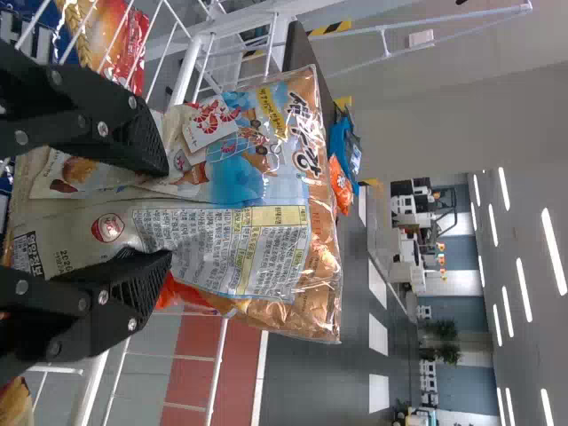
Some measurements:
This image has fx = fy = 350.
Is the bag @ column 256, row 186 less than 0.07 m from the camera? Answer: No.
Of the spot at pixel column 289, row 193 and the spot at pixel column 485, row 47, which sits deeper in the scene? Answer: The spot at pixel column 485, row 47.
